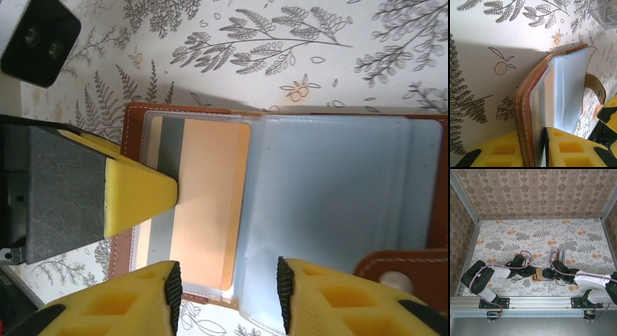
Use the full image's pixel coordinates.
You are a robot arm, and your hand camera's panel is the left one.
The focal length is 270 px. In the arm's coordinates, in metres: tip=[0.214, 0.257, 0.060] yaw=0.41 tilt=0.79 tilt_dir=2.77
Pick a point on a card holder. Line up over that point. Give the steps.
Card holder: at (329, 182)
Going straight down, the gripper lands at: (278, 250)
Error right in the image ~ 0.024 m
Error up in the image ~ 0.030 m
Image right, in the arm's axes = (cos(yaw), sin(yaw)) = (cos(0.41), sin(0.41)) = (0.917, 0.399)
Image up, in the arm's axes = (-sin(yaw), cos(yaw)) = (-0.399, 0.917)
Move = error right * image right + error up * image up = 0.024 * (0.917, 0.399) + 0.030 * (-0.399, 0.917) = (0.010, 0.037) m
New position = tip + move = (0.214, 0.257) + (0.010, 0.037) = (0.224, 0.294) m
Distance to move = sqrt(0.010**2 + 0.037**2) = 0.038 m
Lined up to begin with (within 0.02 m)? 0.038 >= 0.02, so no
